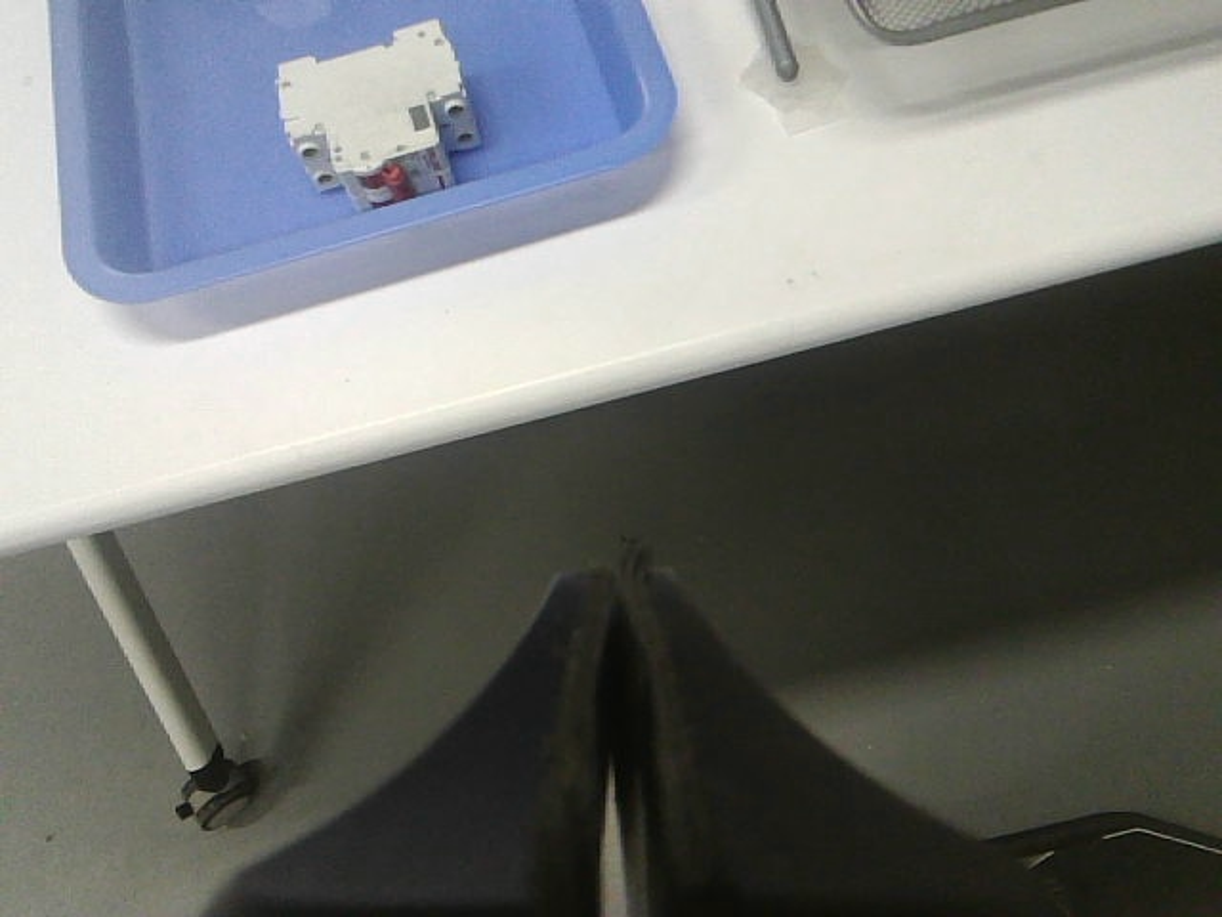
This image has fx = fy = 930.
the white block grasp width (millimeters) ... 74
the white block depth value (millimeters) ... 382
